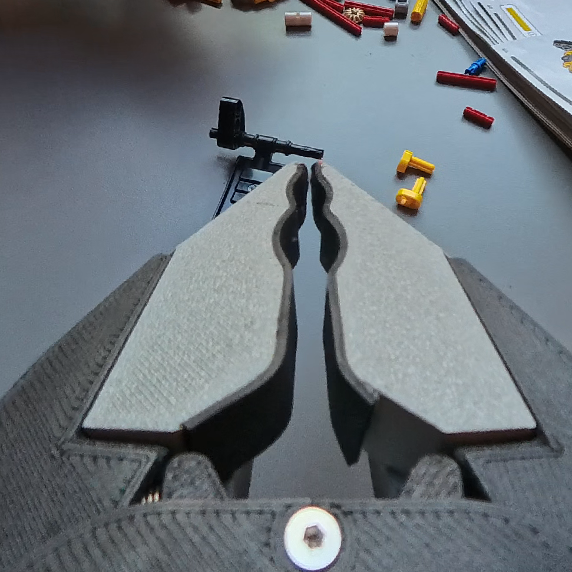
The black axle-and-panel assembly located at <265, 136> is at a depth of 216 mm.
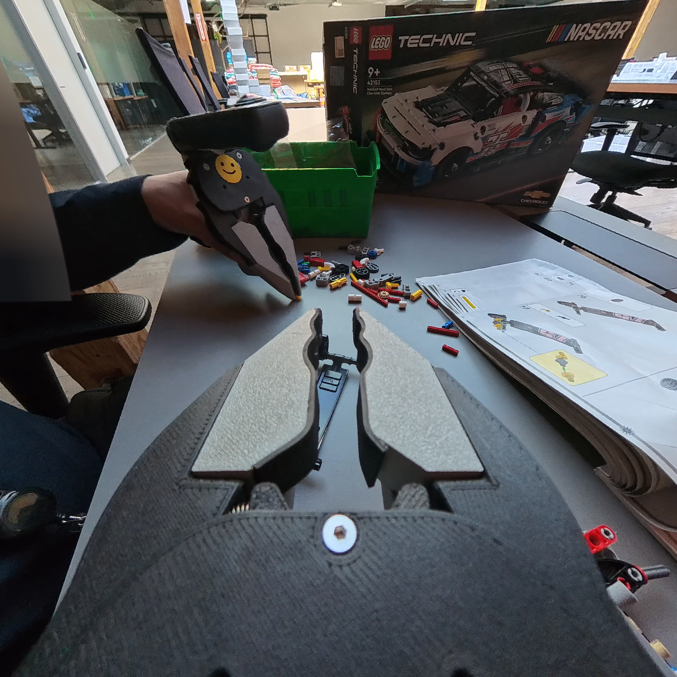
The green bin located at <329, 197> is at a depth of 419 mm.
